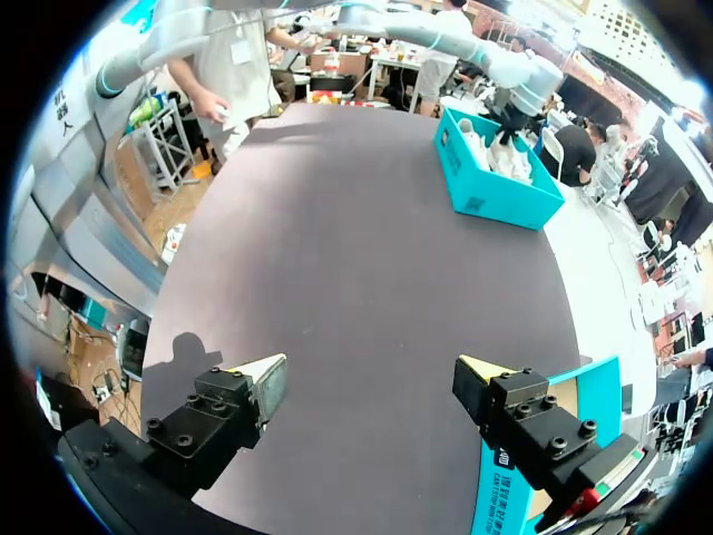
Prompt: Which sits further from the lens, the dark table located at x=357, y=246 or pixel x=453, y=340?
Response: the dark table located at x=357, y=246

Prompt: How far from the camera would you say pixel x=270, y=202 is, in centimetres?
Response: 48.0 centimetres

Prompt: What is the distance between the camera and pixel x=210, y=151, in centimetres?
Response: 163.0 centimetres

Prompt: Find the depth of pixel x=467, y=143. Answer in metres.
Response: 0.467 metres

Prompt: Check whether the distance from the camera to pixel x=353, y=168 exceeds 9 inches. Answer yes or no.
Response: yes

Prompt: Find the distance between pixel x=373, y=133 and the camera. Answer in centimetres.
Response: 67.7 centimetres

